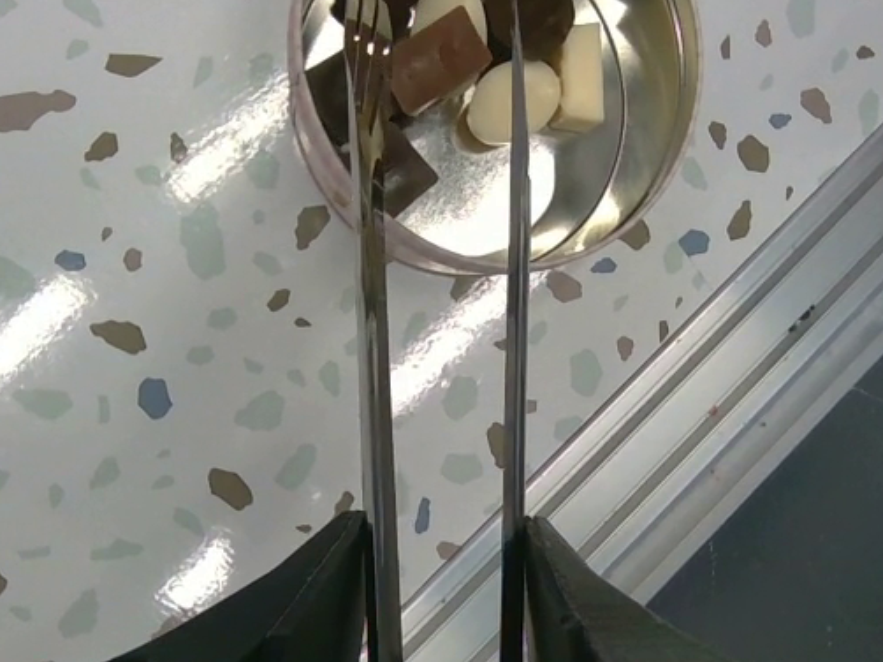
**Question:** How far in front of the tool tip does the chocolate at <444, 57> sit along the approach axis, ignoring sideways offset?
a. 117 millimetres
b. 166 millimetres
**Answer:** b

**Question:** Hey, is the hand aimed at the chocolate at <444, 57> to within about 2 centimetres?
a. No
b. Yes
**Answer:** a

